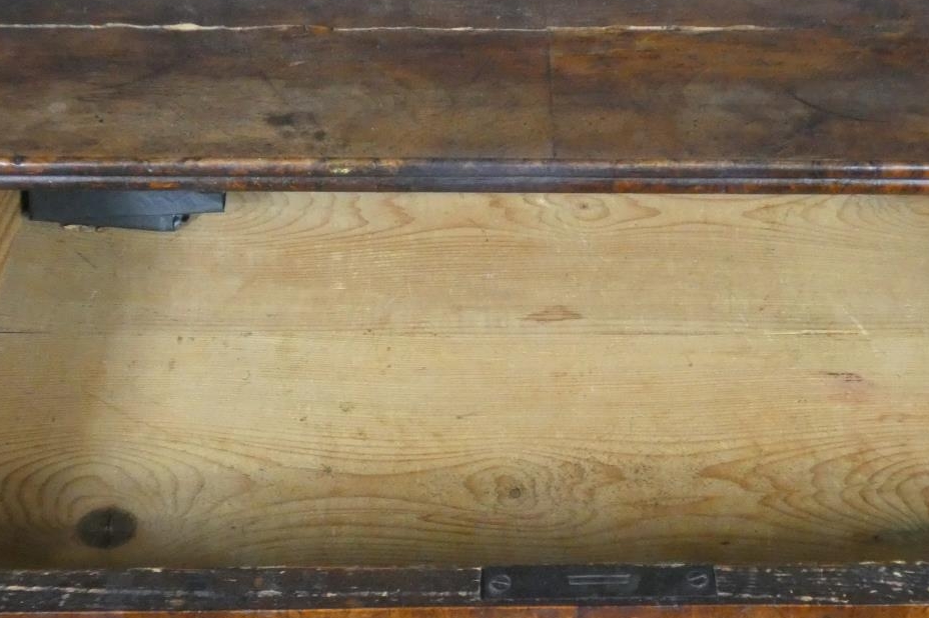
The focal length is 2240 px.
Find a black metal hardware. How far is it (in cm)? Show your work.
Position in the image: (600, 582)
Edges: (480, 585), (717, 585)
Size in pixels = 717 - 480 = 237 px
Physical size ≈ 10.3 cm
Distance from the camera = focal length * physical size / size in pixels = 2240 * 10.3 / 237 = 97.4 cm
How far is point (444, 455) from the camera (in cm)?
110.2
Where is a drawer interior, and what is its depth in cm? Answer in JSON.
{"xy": [545, 391], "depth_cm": 113.6}
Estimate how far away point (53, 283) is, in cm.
118.8
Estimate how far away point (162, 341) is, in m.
1.157
